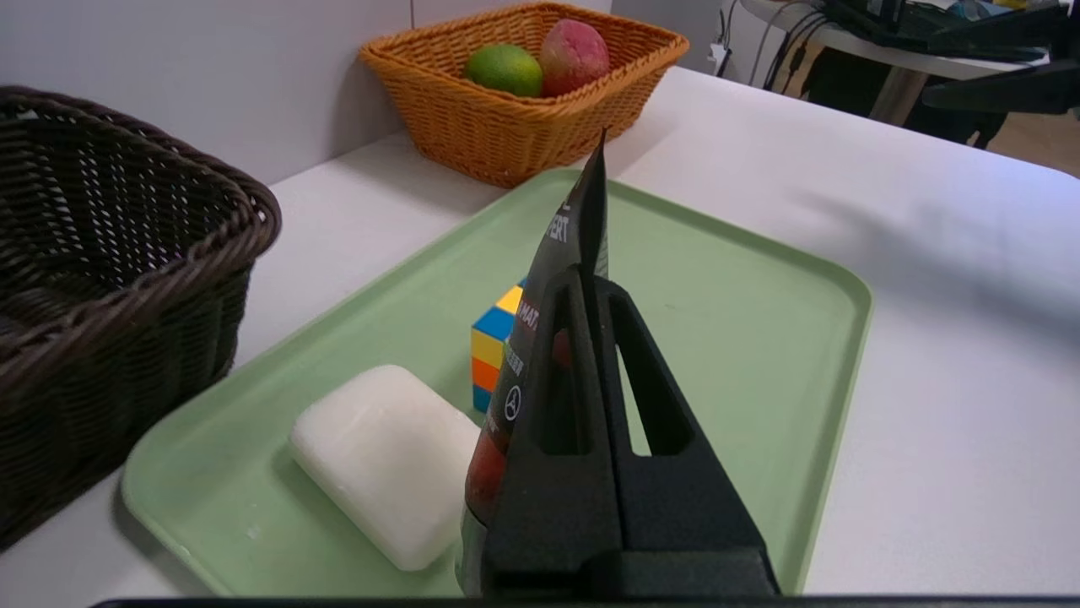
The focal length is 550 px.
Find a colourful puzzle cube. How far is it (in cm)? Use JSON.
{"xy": [493, 328], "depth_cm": 24.4}
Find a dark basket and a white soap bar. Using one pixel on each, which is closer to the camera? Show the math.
Dark basket: at (140, 225), depth ≈ 27.9 cm
White soap bar: at (384, 440), depth ≈ 22.8 cm
Comparison: 22.8 < 27.9
Answer: white soap bar
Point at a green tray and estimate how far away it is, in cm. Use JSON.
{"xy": [755, 309], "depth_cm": 36.0}
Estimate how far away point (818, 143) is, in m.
0.588
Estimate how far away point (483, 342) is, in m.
0.246
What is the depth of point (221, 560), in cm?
21.0
